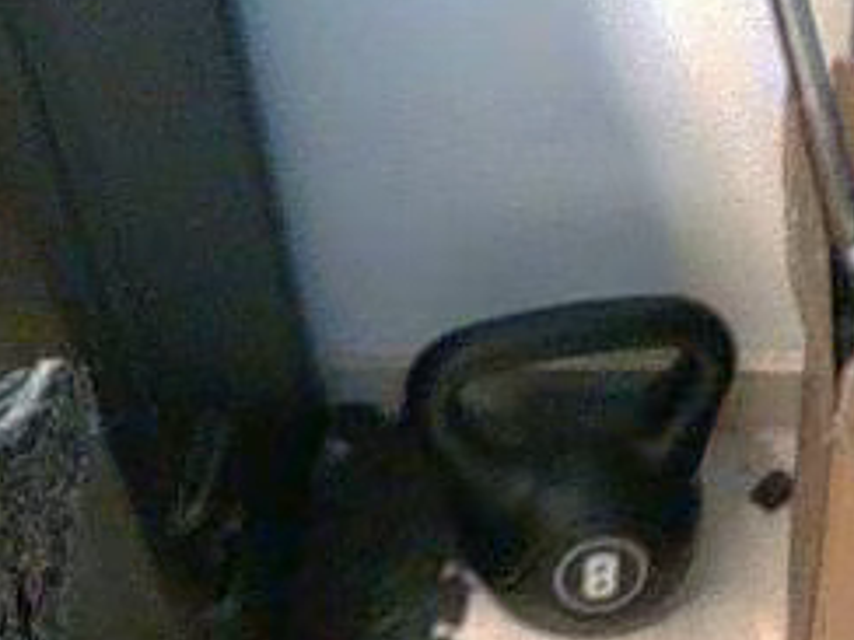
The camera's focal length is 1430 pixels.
Operator: Because of the black kettlebell, which side of the frame is the risky lane, right or left?
Robot: right
Operator: In photo terms, if a rope tied to the black kettlebell is pulled rightwards, does the black kettlebell move toward the centre or away from the centre?
Robot: away from the centre
Operator: Should a person facing the camera turn right to look at the tall black case at (15, 12)?
Robot: yes
